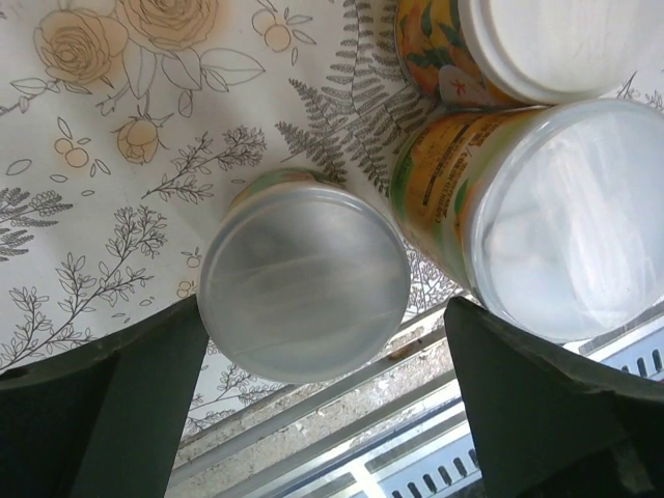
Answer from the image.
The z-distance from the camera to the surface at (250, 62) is 6.6 in.
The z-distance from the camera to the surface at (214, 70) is 6.5 in.
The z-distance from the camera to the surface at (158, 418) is 4.2 in.
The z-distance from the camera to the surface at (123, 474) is 3.6 in.
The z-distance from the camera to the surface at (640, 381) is 2.9 in.
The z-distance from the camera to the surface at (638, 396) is 2.4 in.
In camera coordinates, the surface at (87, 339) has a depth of 7.5 in.
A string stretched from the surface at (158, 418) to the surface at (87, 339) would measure 4.3 in.
